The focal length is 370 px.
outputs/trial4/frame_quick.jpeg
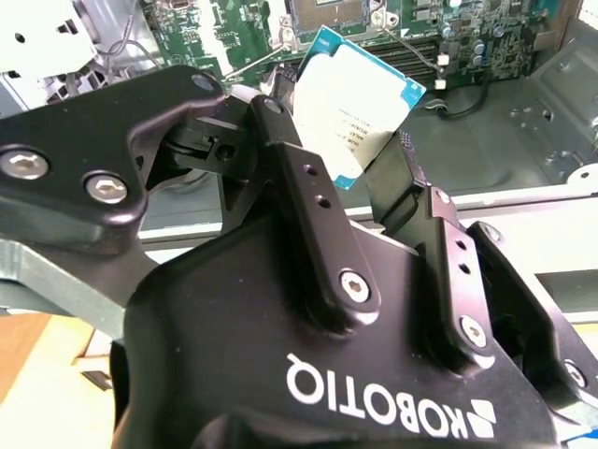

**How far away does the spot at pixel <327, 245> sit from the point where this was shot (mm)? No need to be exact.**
80

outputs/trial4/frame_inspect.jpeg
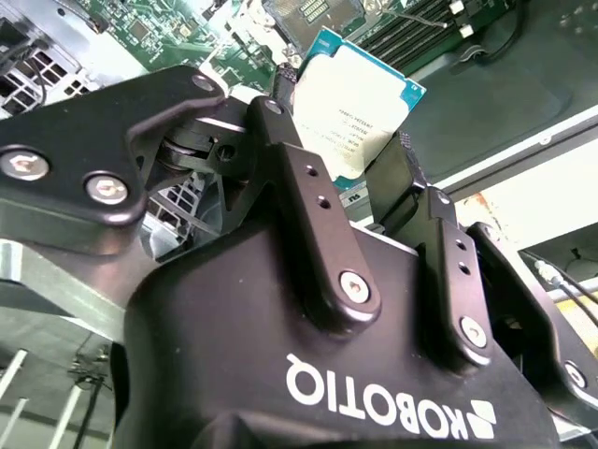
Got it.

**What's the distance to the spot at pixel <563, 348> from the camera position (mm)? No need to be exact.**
95

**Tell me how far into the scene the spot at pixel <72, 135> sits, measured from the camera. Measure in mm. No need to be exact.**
72

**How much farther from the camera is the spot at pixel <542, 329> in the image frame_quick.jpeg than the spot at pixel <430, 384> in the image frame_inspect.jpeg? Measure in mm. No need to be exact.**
32

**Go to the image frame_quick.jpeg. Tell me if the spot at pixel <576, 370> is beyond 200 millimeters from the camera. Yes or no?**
No

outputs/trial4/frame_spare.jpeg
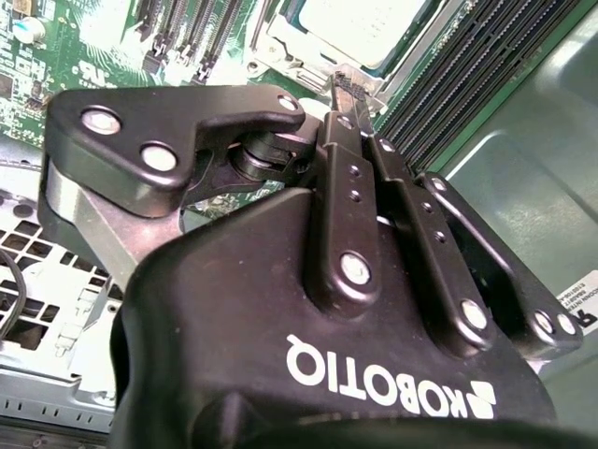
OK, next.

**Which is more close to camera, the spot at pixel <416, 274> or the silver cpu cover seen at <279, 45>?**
spot at pixel <416, 274>

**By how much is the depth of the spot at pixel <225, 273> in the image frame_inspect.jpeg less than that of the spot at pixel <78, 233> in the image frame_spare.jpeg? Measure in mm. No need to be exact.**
22

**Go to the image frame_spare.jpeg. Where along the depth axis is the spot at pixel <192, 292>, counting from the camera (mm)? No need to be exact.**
64

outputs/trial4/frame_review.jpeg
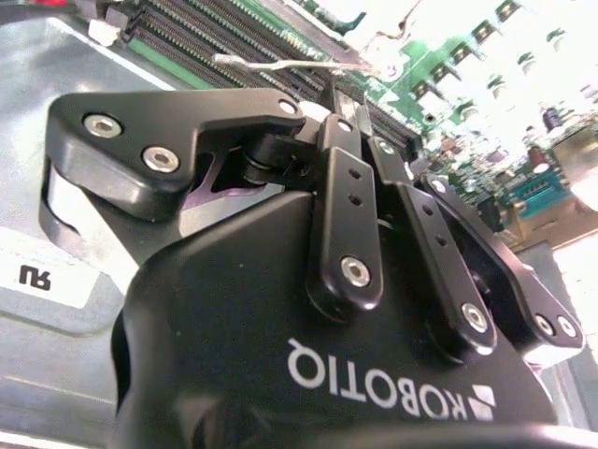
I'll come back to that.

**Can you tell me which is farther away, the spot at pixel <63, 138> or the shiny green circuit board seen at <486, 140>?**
shiny green circuit board seen at <486, 140>

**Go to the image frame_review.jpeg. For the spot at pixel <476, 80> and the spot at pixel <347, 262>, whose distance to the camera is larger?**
spot at pixel <476, 80>

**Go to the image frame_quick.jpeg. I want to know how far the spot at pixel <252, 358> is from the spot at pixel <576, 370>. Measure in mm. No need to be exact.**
89

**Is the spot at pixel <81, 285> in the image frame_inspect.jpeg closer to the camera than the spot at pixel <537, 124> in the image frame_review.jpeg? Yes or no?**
Yes

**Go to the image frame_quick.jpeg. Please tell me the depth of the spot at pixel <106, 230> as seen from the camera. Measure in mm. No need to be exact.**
68

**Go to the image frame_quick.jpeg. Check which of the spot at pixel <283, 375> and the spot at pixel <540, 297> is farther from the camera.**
spot at pixel <540, 297>

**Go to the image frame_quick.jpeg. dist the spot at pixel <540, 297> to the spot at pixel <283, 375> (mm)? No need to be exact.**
92

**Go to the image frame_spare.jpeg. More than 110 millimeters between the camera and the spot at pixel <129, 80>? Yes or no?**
Yes

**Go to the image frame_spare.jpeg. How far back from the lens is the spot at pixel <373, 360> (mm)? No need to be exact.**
71

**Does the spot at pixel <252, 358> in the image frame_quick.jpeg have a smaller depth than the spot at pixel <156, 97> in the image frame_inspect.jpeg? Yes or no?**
Yes

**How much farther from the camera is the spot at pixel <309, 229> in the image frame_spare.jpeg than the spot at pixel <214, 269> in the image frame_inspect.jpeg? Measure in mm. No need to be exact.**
21

